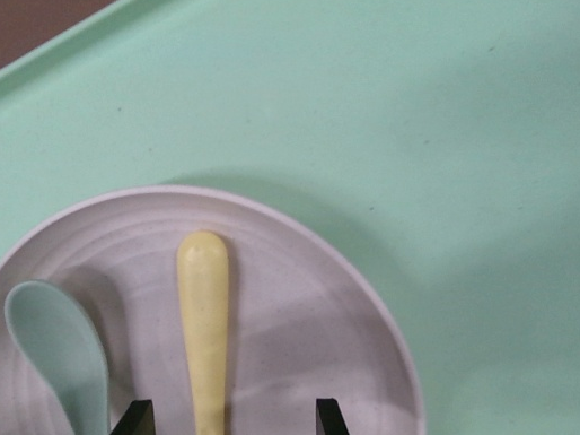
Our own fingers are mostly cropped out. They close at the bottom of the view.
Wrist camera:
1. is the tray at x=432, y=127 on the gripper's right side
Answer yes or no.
yes
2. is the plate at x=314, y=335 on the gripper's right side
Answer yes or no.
yes
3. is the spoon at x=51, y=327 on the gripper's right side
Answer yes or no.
no
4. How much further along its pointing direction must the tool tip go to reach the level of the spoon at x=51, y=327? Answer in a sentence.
Depth-wise, along the approach, the spoon at x=51, y=327 lies in front of the fingers by 27 mm.
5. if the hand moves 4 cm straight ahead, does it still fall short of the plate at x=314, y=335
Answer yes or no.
no
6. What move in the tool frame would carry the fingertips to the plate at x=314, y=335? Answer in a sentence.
The fingertips will meet the plate at x=314, y=335 after a gripper-frame move of 33 mm right, 24 mm up and 28 mm forward.
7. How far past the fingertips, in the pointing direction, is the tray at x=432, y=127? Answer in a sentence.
The tray at x=432, y=127 lies ahead of the gripper tips, along the gripper axis, by 20 mm.
